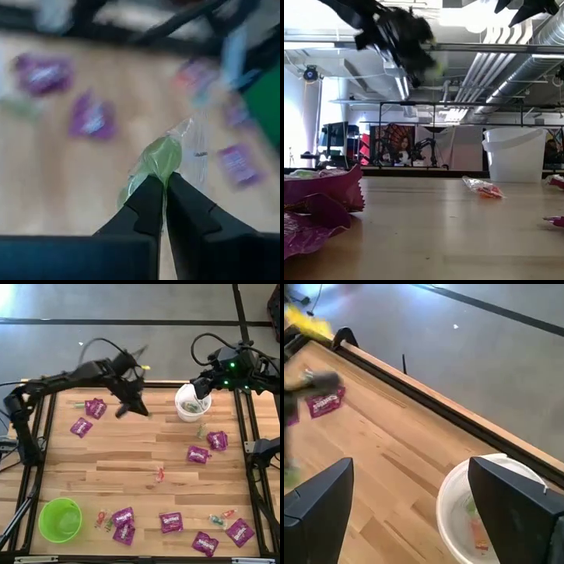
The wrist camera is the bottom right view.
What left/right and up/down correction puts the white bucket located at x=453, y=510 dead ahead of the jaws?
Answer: right: 83 mm and down: 205 mm
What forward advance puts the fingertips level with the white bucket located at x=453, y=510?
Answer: 221 mm
